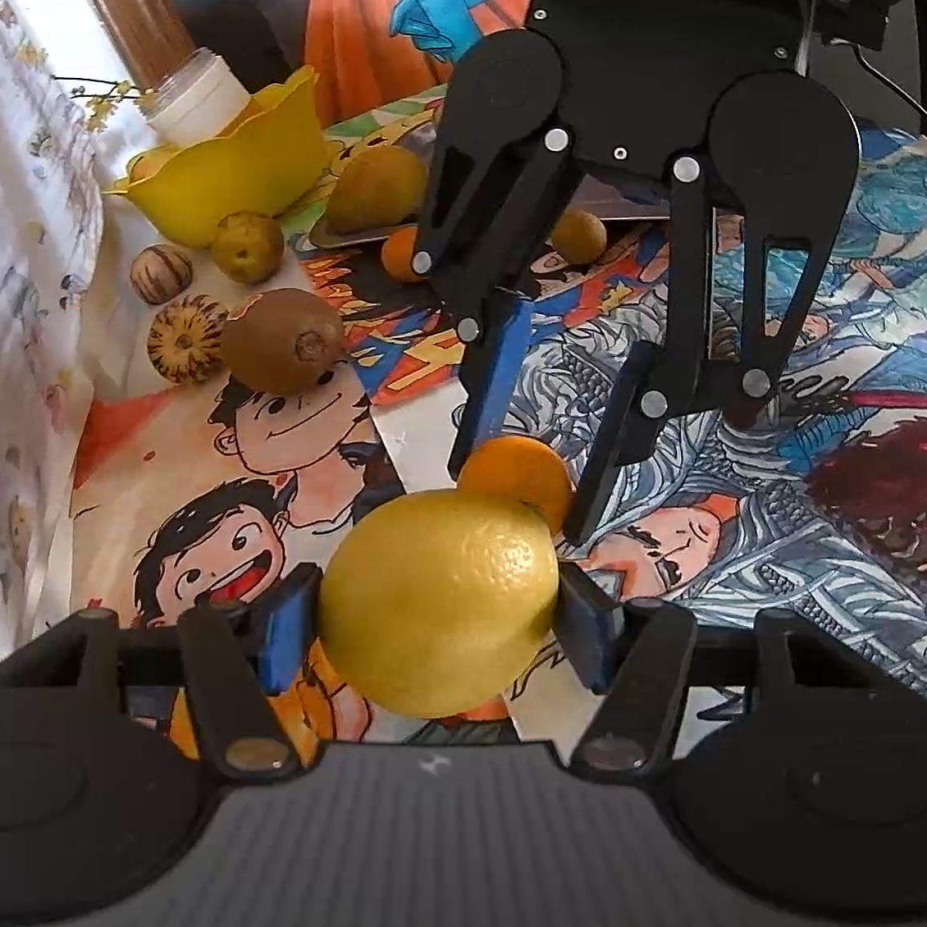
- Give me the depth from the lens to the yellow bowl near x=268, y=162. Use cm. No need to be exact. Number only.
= 44
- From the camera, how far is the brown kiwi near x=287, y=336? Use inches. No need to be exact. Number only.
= 10
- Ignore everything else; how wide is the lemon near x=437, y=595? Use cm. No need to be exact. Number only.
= 5
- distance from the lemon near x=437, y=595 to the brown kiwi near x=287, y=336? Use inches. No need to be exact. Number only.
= 7
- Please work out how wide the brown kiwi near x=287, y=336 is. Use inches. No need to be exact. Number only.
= 2
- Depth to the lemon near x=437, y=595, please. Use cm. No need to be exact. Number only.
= 13
